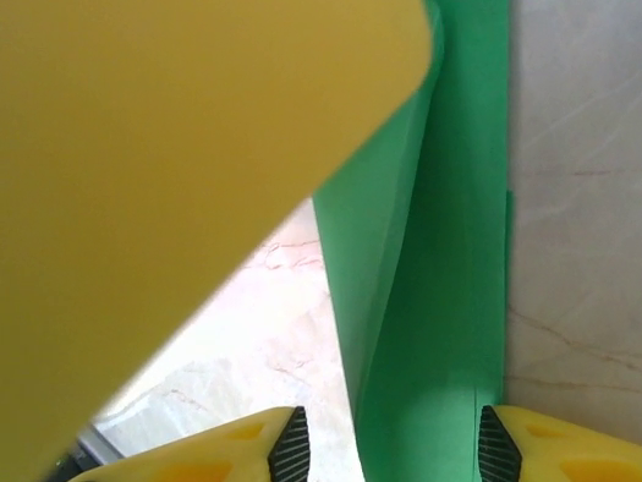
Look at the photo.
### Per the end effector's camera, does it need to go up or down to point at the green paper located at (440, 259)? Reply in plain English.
For the fingers to point right at the green paper located at (440, 259), the wrist-cam view says move up.

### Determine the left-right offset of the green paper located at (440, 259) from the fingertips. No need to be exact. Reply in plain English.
Relative to the jaws, the side-to-side position of the green paper located at (440, 259) is 1 cm to the right.

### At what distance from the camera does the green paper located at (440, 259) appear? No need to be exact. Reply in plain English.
The camera is separated from the green paper located at (440, 259) by 9 cm.

